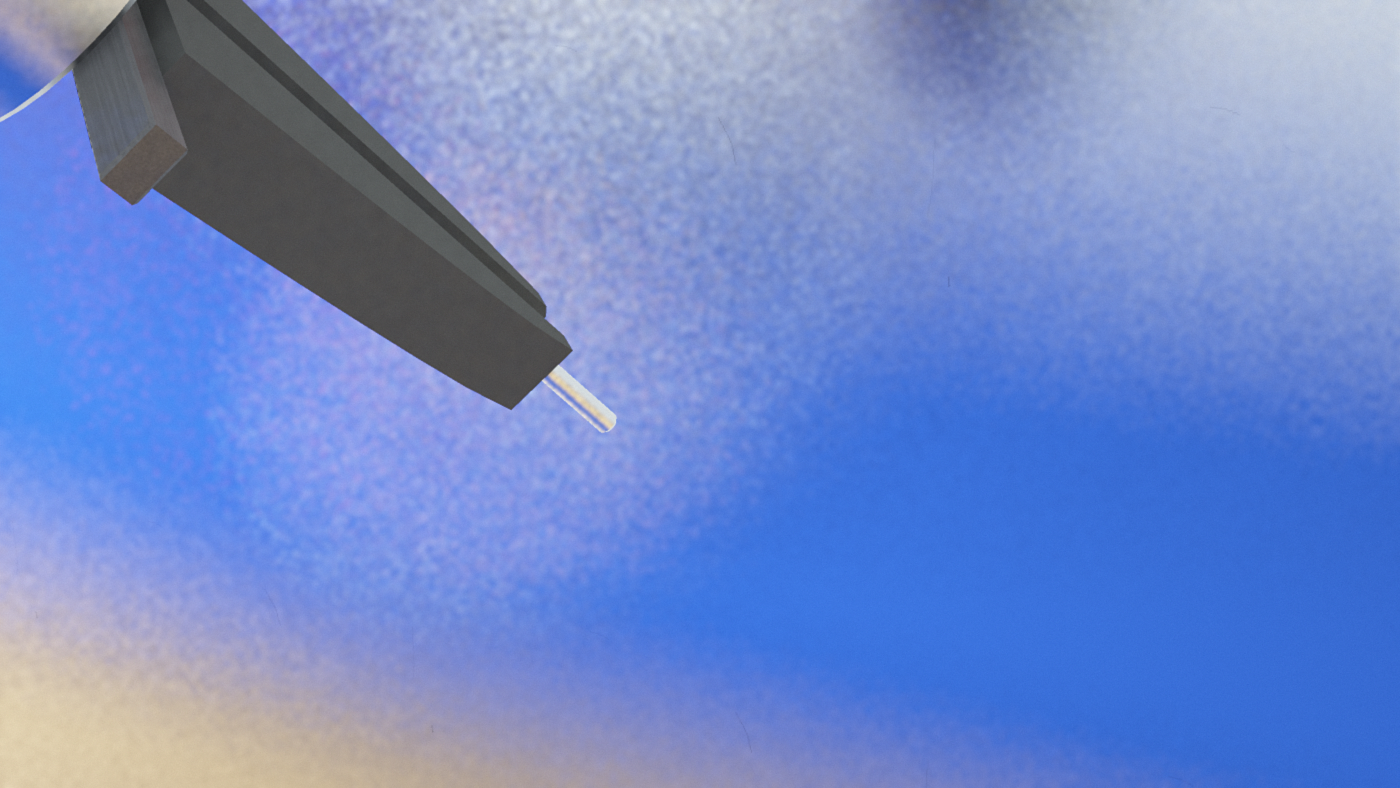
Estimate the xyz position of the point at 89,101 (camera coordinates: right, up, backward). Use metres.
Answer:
(-0.078, 0.038, -0.263)

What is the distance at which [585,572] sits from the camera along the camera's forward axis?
1.721ft

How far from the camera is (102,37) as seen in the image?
273 millimetres

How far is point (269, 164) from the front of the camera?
0.285m

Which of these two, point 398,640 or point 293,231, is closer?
point 293,231

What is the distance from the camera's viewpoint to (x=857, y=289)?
1.496 feet

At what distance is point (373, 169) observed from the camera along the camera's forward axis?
0.319 metres

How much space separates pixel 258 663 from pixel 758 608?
0.176 m

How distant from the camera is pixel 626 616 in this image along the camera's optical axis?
523 mm

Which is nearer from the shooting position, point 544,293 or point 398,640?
point 544,293

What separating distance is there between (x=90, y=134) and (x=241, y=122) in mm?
27

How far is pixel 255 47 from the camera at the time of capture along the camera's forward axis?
315 mm

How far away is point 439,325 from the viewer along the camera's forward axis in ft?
1.050

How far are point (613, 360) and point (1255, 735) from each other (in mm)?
171

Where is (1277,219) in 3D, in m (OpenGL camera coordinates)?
(0.114, 0.034, -0.403)

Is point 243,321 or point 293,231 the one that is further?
point 243,321

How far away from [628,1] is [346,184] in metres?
0.179

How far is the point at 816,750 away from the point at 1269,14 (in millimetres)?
214

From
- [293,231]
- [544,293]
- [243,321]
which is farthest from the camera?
[243,321]

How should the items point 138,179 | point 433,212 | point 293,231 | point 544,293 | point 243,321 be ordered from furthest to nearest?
point 243,321, point 544,293, point 433,212, point 293,231, point 138,179

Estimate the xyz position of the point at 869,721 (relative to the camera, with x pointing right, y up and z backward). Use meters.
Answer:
(0.041, -0.079, -0.496)

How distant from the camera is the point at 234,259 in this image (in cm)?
54.8

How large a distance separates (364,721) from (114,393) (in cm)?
11.9
